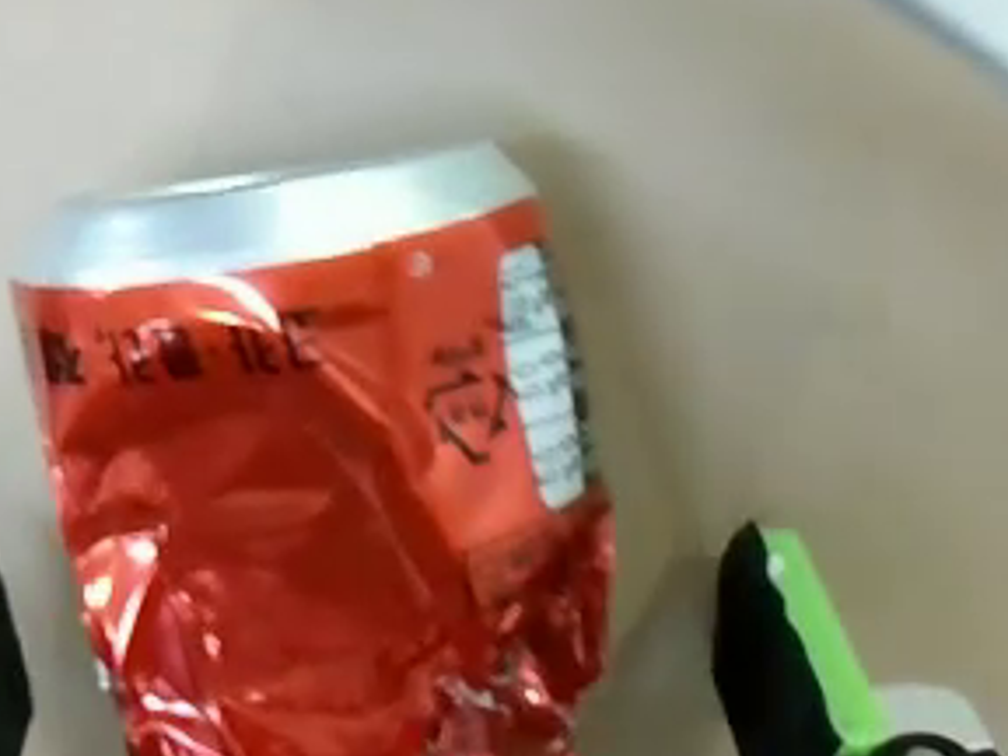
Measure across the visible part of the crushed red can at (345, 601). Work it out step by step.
Real size ≈ 5.1 cm
Edge pixels: (94, 647), (611, 553)
Apparent size = √((611 − 94)² + (647 − 553)²) = 525 px
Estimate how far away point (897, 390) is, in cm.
14.1
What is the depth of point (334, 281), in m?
0.104
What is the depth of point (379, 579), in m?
0.110
